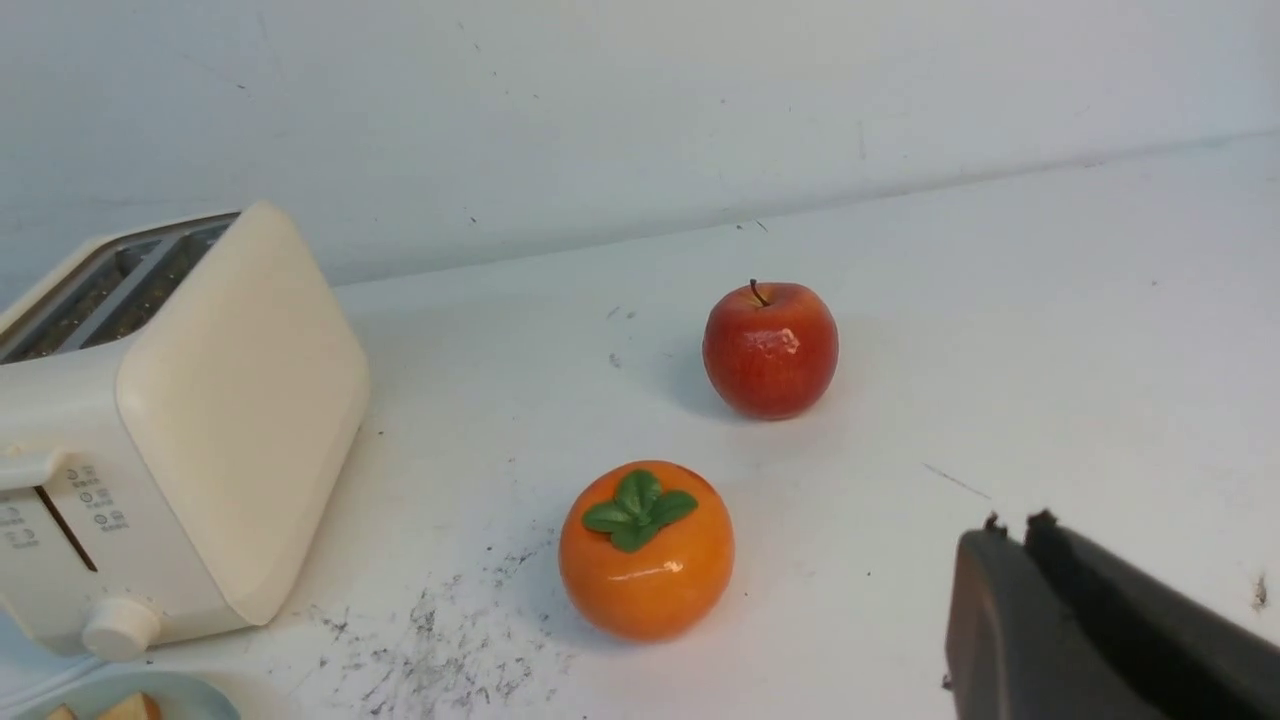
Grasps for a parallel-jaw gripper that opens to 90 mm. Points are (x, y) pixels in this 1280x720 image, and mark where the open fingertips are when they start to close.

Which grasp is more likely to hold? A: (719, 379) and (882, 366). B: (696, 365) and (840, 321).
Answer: B

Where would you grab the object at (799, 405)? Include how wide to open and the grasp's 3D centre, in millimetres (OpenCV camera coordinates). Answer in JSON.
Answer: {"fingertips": [[695, 352], [848, 344]], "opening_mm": 90, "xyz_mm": [64, -16, 527]}

